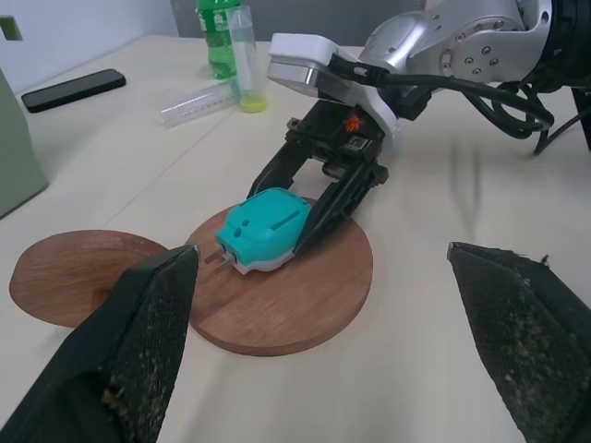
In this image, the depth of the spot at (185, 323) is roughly 91 millimetres.
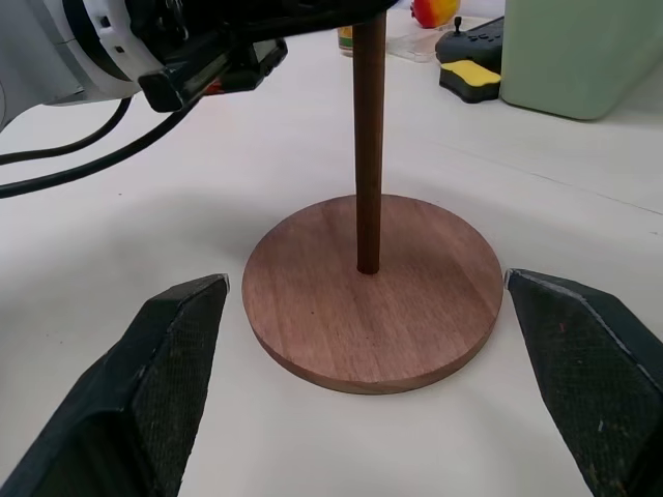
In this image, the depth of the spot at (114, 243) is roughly 270 millimetres.
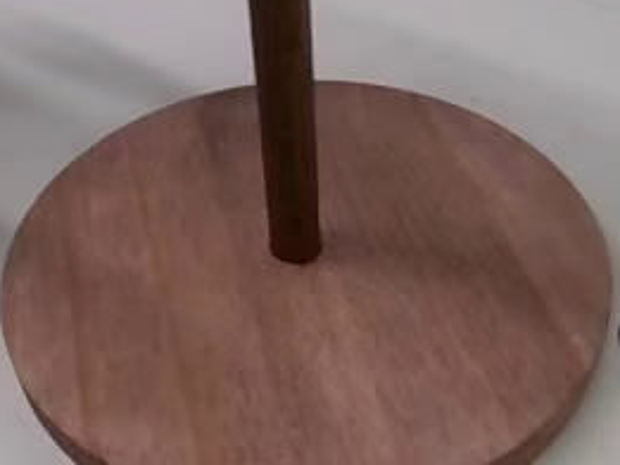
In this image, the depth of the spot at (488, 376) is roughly 188 millimetres.
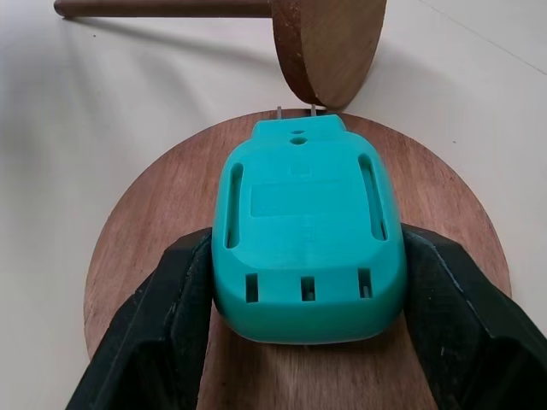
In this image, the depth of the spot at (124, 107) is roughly 184 millimetres.
